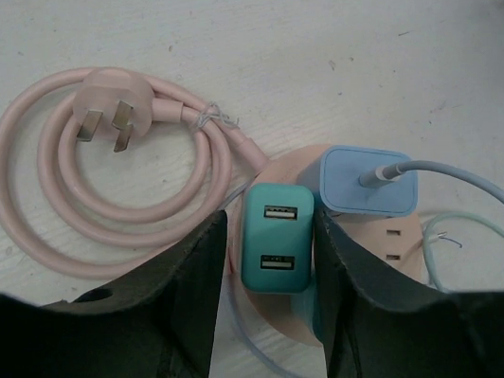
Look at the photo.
Question: How far does the teal USB plug at column 278, row 238 extend at its longest?
Answer: 4.0 cm.

Question: Camera-to-blue USB plug at column 369, row 181 range?
Answer: Around 14.4 cm.

Question: What's the actual width across the teal USB plug at column 278, row 238?
Answer: Somewhere near 2.6 cm.

Question: Measure the teal USB plug at column 278, row 238 to the blue USB plug at column 369, row 181, straight line.
Answer: Roughly 4.1 cm in a straight line.

Question: Where along the depth axis is the teal USB plug at column 278, row 238, counting from the camera?
Answer: Depth: 13.6 cm.

